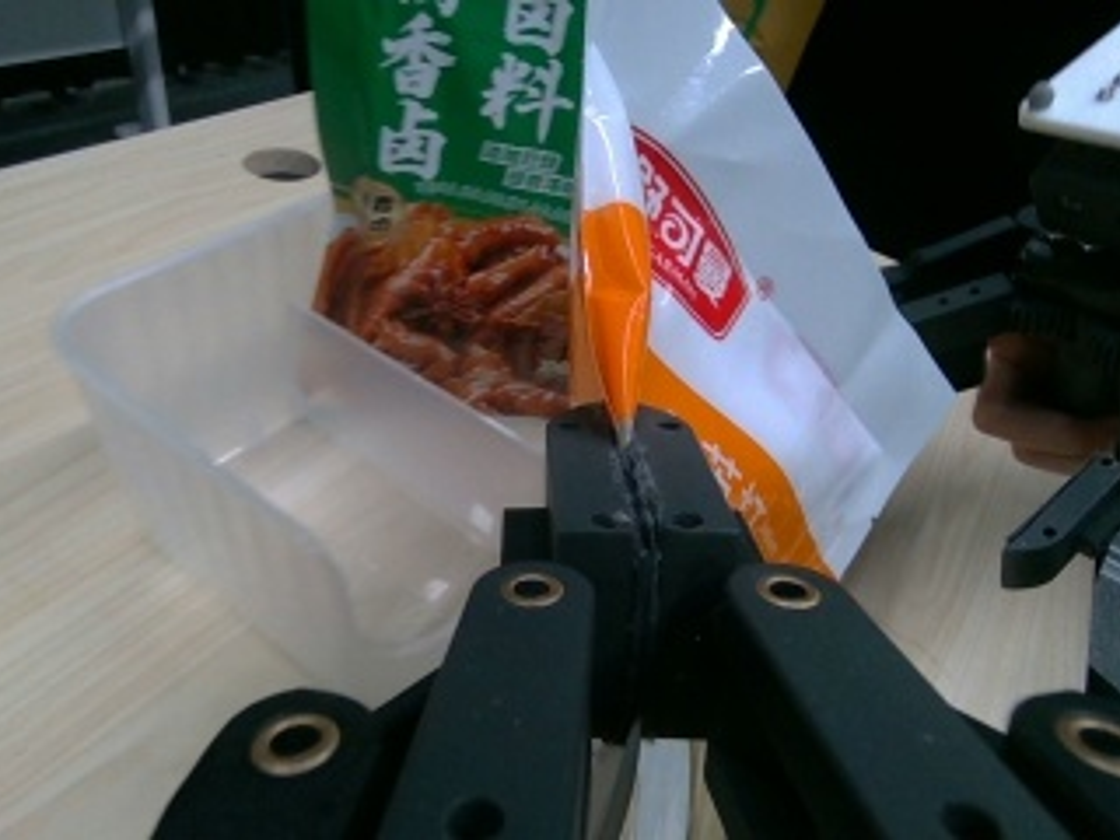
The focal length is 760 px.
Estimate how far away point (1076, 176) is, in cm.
22.1
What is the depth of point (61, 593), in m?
0.253
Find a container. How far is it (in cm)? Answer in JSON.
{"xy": [320, 481], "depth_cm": 30.9}
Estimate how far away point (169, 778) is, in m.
0.219
